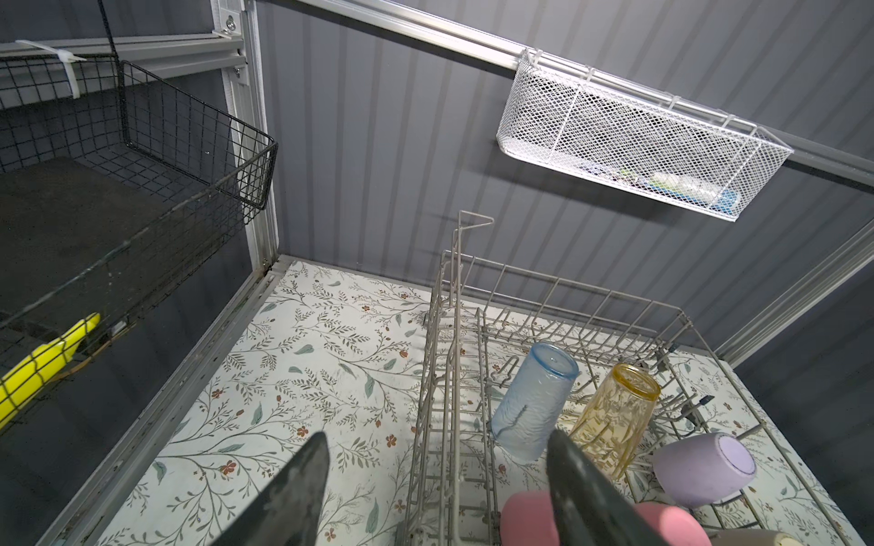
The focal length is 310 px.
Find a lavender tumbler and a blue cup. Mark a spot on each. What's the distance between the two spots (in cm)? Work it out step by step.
Lavender tumbler: pixel (702, 467), depth ≈ 41.7 cm
Blue cup: pixel (529, 410), depth ≈ 41.1 cm
Offset in the image plane ≈ 25.1 cm
Depth offset = 41.7 - 41.1 = 0.6 cm
Distance = √(offset in the image plane² + depth offset²) = √(25.1² + 0.6²) = 25.1 cm
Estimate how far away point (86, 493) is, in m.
0.368
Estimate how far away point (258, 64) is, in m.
0.499
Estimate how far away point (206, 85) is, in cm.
44.0
